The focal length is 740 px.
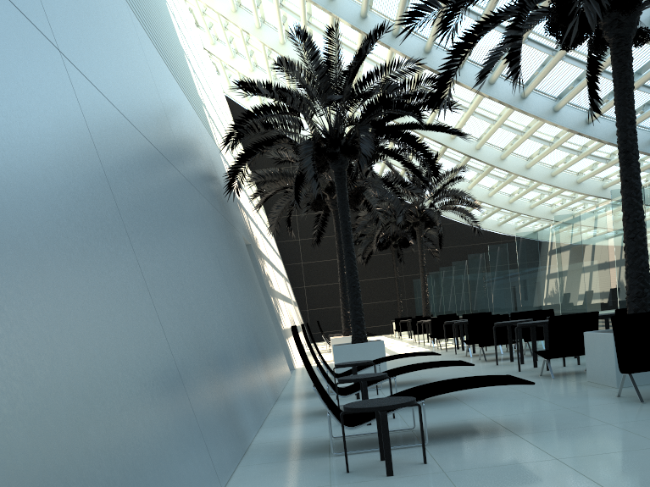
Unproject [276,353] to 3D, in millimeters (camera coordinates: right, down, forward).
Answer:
(-963, 2155, 14568)

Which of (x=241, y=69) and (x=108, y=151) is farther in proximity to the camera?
(x=241, y=69)

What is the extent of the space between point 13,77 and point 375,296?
117 ft

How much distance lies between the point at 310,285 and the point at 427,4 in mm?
30518

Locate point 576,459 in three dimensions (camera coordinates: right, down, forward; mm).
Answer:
(1780, 1498, 4979)

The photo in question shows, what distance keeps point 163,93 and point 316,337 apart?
28731 mm

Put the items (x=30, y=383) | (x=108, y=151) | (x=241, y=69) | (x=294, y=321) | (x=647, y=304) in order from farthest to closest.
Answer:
(x=241, y=69) > (x=294, y=321) > (x=647, y=304) > (x=108, y=151) > (x=30, y=383)

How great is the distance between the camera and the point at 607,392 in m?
8.16

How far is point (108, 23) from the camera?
8.47 m

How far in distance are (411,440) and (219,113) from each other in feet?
73.4

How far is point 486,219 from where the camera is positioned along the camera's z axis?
129 feet

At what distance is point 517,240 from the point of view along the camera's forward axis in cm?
1713

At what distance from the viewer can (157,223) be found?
680 centimetres

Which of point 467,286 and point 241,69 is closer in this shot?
point 467,286

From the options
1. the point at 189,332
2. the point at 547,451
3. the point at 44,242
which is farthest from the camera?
the point at 189,332

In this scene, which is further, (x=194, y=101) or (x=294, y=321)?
(x=294, y=321)

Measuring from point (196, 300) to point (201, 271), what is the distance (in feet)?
3.65

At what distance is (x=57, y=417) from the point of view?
2.89 m

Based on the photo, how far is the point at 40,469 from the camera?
2.55 meters

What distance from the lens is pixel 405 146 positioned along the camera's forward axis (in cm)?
1609

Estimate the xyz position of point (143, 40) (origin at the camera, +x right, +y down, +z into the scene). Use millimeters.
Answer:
(-2517, -2752, 11257)

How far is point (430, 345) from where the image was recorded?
72.5 feet

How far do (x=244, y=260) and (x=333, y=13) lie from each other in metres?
9.20
